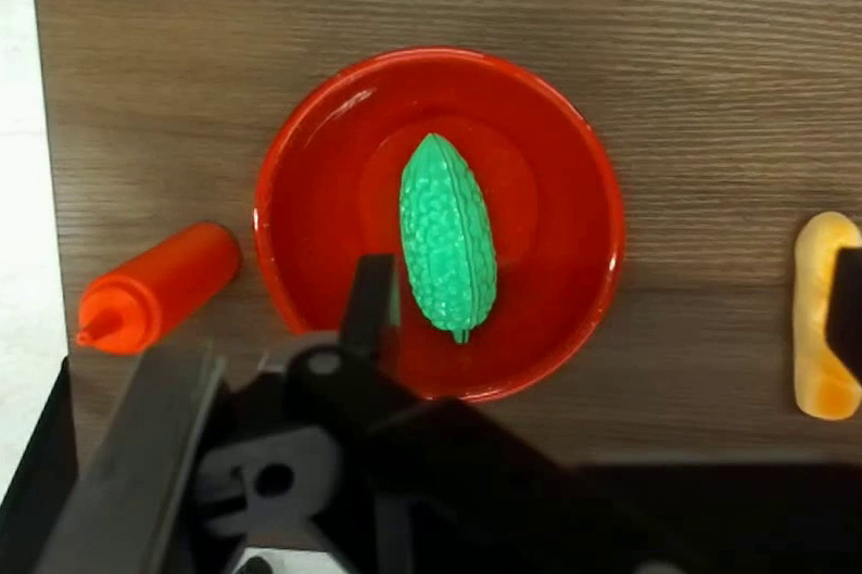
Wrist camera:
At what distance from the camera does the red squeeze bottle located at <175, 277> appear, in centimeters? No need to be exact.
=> Maybe 34 cm.
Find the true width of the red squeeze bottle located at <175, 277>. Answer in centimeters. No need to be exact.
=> Looks like 3 cm.
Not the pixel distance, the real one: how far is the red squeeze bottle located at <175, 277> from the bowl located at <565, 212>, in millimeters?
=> It's about 175 mm.
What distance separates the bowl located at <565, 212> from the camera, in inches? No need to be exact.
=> Approximately 15 in.
